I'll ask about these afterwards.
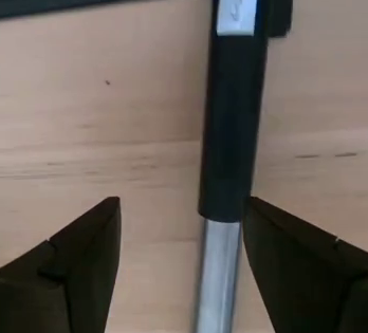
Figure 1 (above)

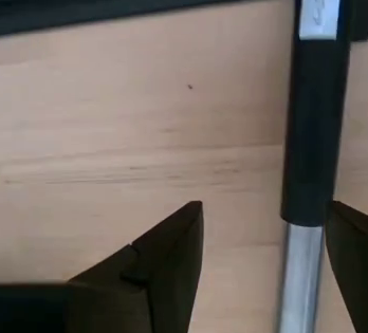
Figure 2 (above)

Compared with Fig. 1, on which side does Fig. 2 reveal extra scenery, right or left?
left
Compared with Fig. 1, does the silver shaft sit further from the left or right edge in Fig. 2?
left
